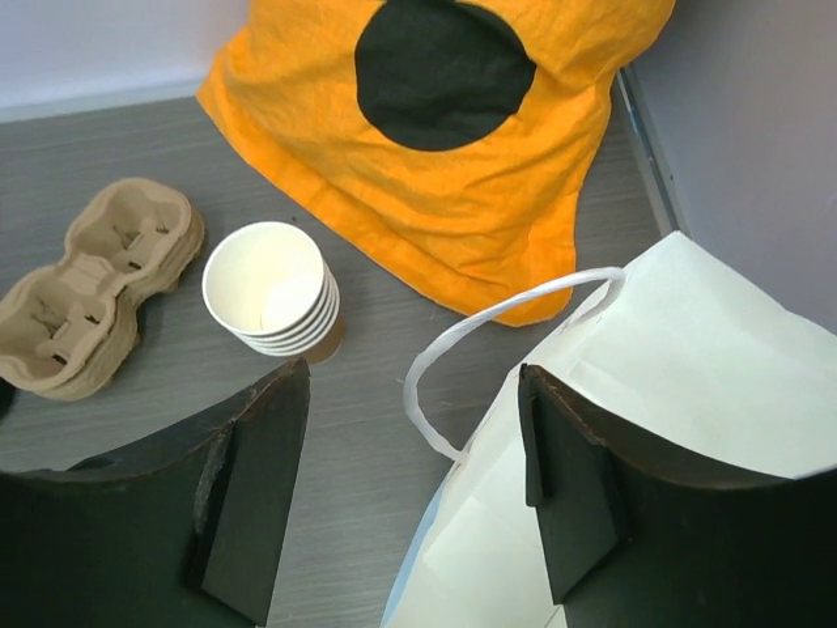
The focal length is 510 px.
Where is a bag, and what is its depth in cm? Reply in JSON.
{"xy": [682, 340], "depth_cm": 25.0}
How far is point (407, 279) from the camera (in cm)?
51.0
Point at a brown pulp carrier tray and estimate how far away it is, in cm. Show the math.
Location: (68, 317)
Endpoints: (20, 388), (166, 187)
Apparent span = √((166 − 20)² + (388 − 187)²) = 248 px
Actual span ≈ 21.4 cm
Depth = focal length × actual span / apparent span = 510 × 21.4 / 248 = 44.0 cm
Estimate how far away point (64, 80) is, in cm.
61.8
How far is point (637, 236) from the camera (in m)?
0.522
